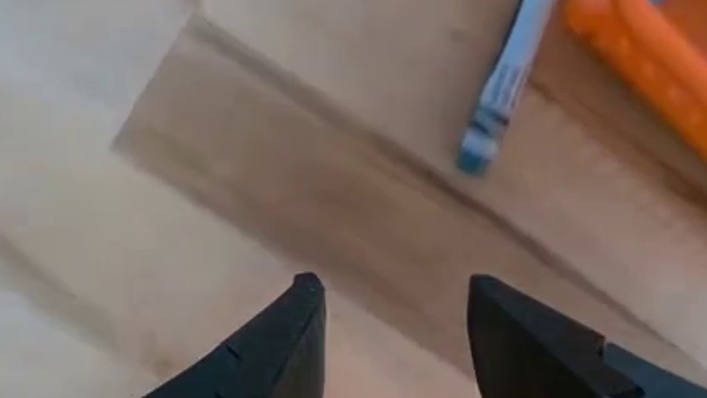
Input: Which one is closer to the lens, the spot at 129,305 or the blue crayon at pixel 522,43, in this image?
Output: Between the spot at 129,305 and the blue crayon at pixel 522,43, the one closer to the camera is the blue crayon at pixel 522,43.
Input: How far is the spot at 425,219 from where the picture was taken?
Output: The distance between the camera and the spot at 425,219 comes out to 14.3 centimetres.
Input: Between the spot at 400,347 and the spot at 158,89, which is at greater depth?
Output: Between the spot at 400,347 and the spot at 158,89, the greater distance from the camera belongs to the spot at 400,347.
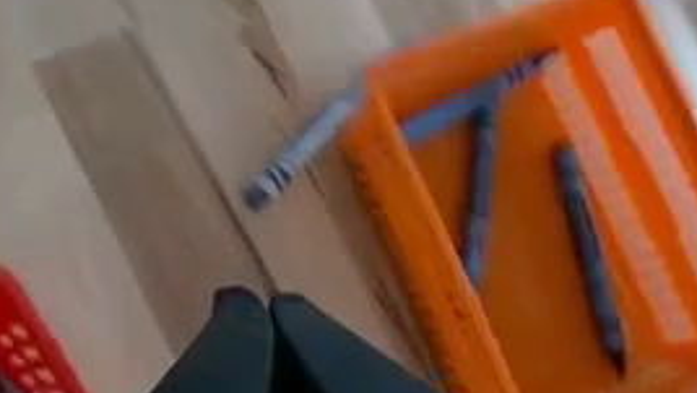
Input: How far is the spot at 448,97 from where the picture was taken?
Output: The distance between the camera and the spot at 448,97 comes out to 32.5 centimetres.
Input: Between the spot at 323,386 and the spot at 573,300, which is at greater depth?
Output: Between the spot at 323,386 and the spot at 573,300, the greater distance from the camera belongs to the spot at 573,300.
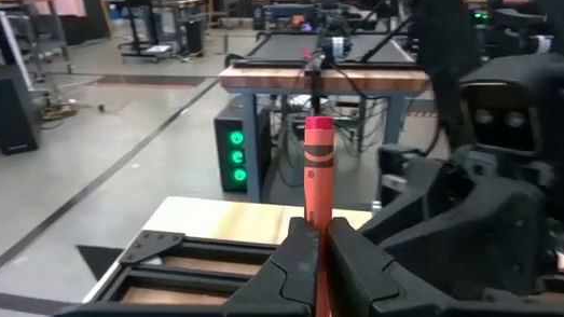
Input: How far is the spot at 122,177 from where the picture was taken?
Output: The distance between the camera and the spot at 122,177 comes out to 235.0 centimetres.
Input: Between the reddish crayon at pixel 317,183 and the spot at 7,29, which is at greater depth?
Output: Between the reddish crayon at pixel 317,183 and the spot at 7,29, the greater distance from the camera belongs to the spot at 7,29.
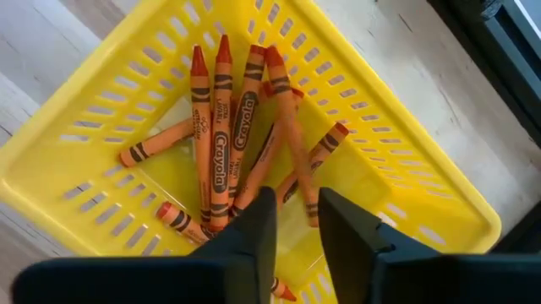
Input: How far is the yellow tray at pixel 406,169 from where the picture was taken?
Output: The distance between the camera and the yellow tray at pixel 406,169 comes out to 12.8 centimetres.
Input: Between the spot at 394,19 and the spot at 268,269, which is at greater depth?
Output: Between the spot at 394,19 and the spot at 268,269, the greater distance from the camera belongs to the spot at 394,19.
